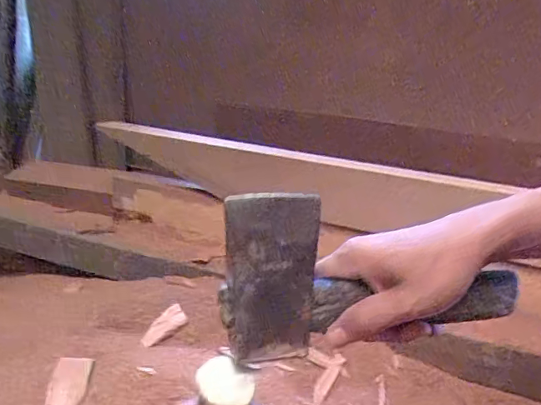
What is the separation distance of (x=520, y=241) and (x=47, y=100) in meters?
1.106

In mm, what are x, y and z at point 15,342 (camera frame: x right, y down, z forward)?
(-423, 232, 782)

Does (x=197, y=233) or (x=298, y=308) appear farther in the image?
(x=197, y=233)

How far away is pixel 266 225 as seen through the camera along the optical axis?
0.307 meters

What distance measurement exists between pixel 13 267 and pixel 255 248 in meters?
0.961

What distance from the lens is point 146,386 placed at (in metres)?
0.689

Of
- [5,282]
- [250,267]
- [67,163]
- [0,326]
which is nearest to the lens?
[250,267]

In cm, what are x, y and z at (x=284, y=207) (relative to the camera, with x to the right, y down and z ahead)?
(0.9, 0.3, 31.0)

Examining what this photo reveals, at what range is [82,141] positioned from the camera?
1347 mm

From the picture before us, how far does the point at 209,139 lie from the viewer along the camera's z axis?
0.945 metres

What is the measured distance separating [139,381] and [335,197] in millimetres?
492

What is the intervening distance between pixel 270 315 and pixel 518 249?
183 millimetres

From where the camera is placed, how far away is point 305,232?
0.315 m

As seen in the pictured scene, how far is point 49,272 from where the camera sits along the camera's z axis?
1.086m

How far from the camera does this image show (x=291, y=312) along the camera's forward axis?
12.83 inches

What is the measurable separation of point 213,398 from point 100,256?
0.749 metres

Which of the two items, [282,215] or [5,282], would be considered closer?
[282,215]

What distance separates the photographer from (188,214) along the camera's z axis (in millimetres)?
983

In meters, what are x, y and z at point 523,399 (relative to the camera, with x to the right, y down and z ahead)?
(0.392, 0.306, 0.731)

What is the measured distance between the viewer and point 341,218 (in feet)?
3.154

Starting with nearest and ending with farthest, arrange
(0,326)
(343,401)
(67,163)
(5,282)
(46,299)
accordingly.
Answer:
(343,401), (0,326), (46,299), (5,282), (67,163)

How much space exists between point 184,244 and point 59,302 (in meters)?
0.260
